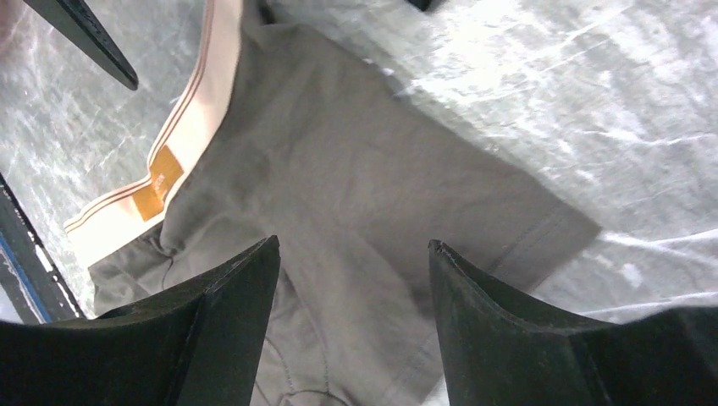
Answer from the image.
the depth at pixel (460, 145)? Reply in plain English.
Pixel (460, 145) sits 15.0 cm from the camera.

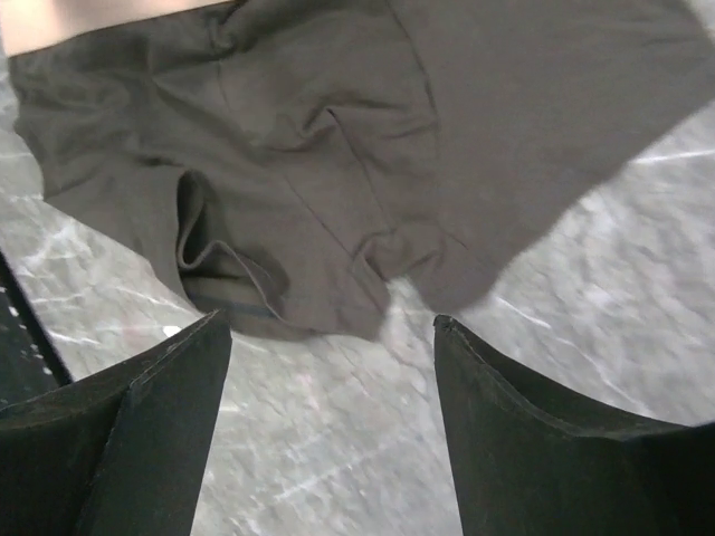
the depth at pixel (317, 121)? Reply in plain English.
Pixel (317, 121) sits 25.2 cm from the camera.

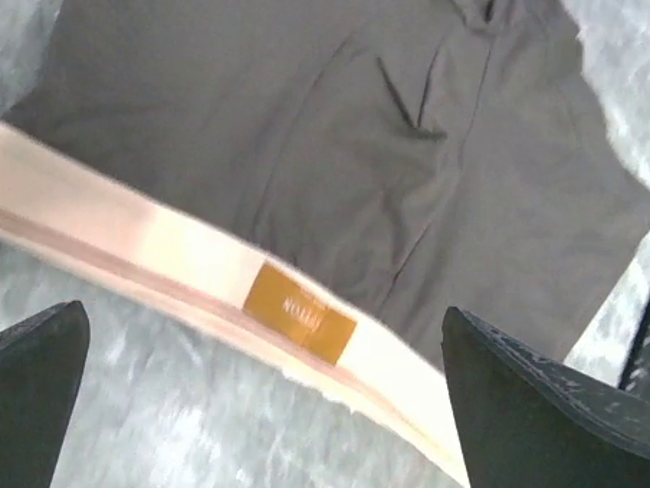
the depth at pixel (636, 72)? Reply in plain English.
Pixel (636, 72) sits 39.7 cm from the camera.

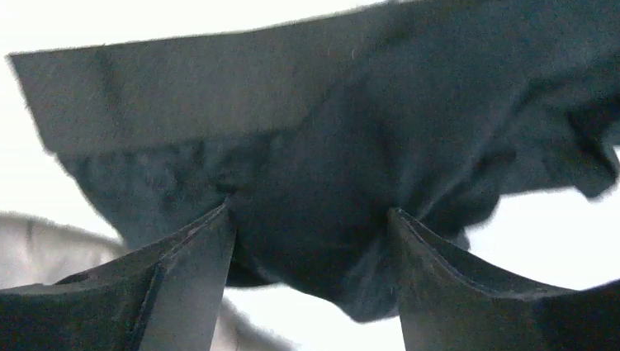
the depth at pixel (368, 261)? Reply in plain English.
Pixel (368, 261) sits 13.9 cm from the camera.

